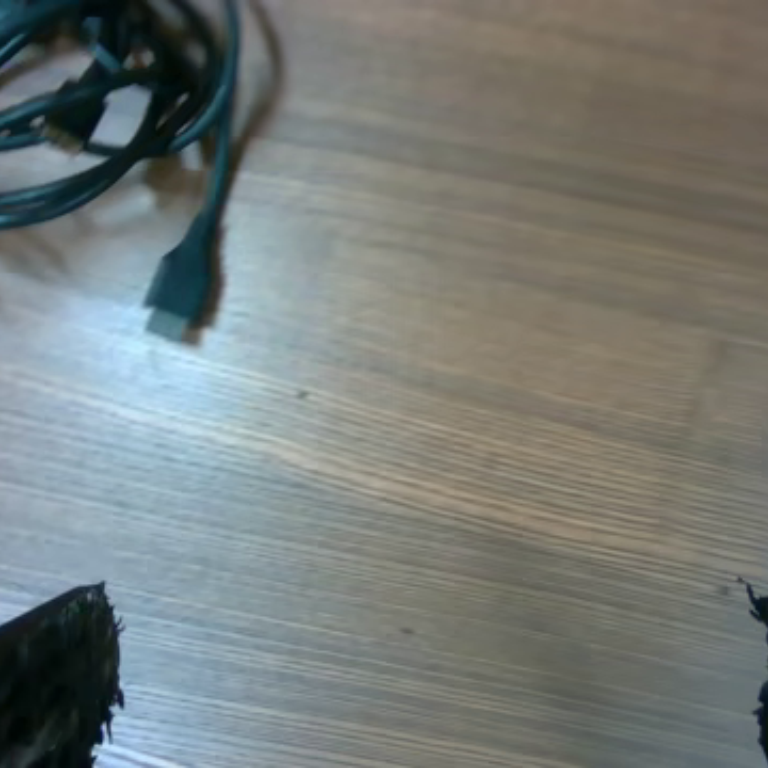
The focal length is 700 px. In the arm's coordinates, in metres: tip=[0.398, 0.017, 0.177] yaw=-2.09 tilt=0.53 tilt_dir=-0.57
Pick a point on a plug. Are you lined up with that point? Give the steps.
Plug: at (186, 274)
Spot straight below the gripper: (440, 502)
Gap right in the image ≈ -0.100 m
Gap up in the image ≈ 0.089 m
Image right, in the arm's axes = (cos(yaw), sin(yaw)) = (cos(-2.09), sin(-2.09)) = (-0.496, -0.868)
Image up, in the arm's axes = (-sin(yaw), cos(yaw)) = (0.868, -0.496)
Move = gap right × image right + gap up × image up = -0.100 × (-0.496, -0.868) + 0.089 × (0.868, -0.496) = (0.127, 0.043) m
Target = tip + move = (0.398, 0.017) + (0.127, 0.043) = (0.525, 0.060) m
Distance to move = √(0.127² + 0.043²) = 0.134 m
Lined up (within 0.02 m)? 0.134 ≥ 0.02, so no
